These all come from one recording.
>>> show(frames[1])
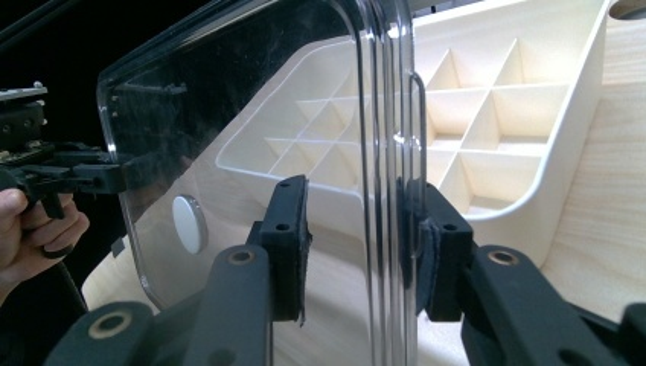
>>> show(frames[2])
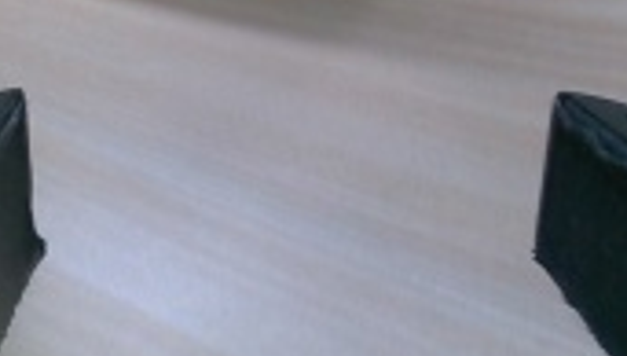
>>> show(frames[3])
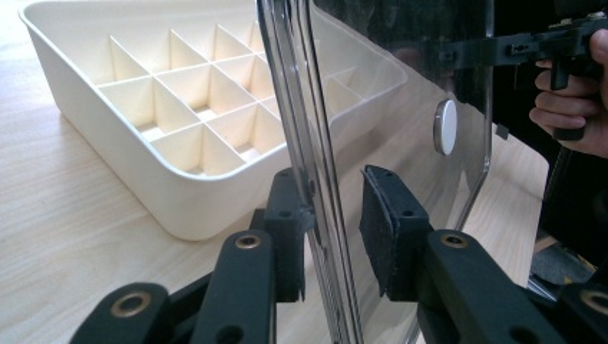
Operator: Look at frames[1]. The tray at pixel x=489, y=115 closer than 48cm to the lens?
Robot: Yep.
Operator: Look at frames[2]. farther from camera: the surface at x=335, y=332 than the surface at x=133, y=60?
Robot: Nope.
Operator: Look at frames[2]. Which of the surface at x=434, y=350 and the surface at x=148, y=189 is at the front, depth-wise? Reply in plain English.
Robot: Between the surface at x=148, y=189 and the surface at x=434, y=350, the nearer to the camera turns out to be the surface at x=434, y=350.
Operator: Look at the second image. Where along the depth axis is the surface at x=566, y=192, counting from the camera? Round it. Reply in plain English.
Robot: Relative to the camera, the surface at x=566, y=192 sits at a depth of 10cm.
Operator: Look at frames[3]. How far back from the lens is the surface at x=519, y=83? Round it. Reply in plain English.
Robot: The surface at x=519, y=83 sits 32cm from the camera.
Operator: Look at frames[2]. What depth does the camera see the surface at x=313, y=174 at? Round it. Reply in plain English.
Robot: The surface at x=313, y=174 has a depth from the camera of 20cm.
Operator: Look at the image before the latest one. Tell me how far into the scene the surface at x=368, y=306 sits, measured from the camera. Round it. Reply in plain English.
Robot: The surface at x=368, y=306 sits 18cm from the camera.
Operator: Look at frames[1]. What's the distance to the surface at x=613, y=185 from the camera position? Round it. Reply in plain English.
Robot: Along the camera's viewing axis, the surface at x=613, y=185 is 20cm out.
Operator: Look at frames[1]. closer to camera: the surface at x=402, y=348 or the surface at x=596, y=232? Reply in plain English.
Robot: In the comparison between the surface at x=402, y=348 and the surface at x=596, y=232, the closer to the camera is the surface at x=402, y=348.
